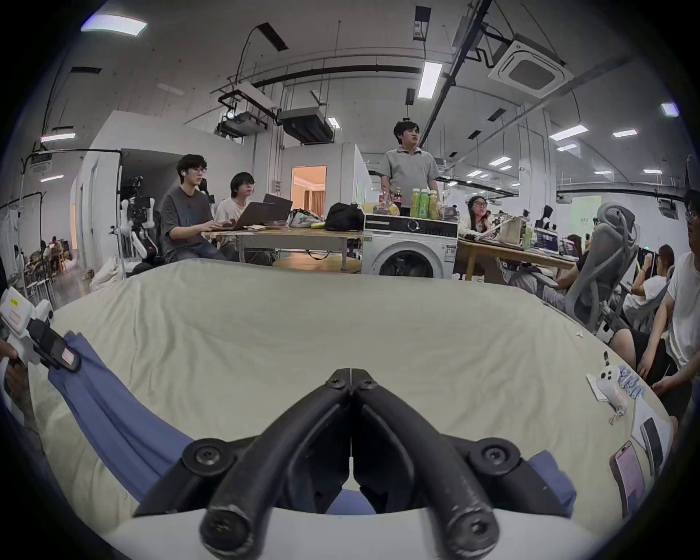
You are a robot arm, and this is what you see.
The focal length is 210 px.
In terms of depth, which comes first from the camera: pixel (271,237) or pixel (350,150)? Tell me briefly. Pixel (271,237) is closer.
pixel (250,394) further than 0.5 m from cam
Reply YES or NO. NO
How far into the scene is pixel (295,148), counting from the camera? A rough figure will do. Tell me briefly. Approximately 5.5 m.
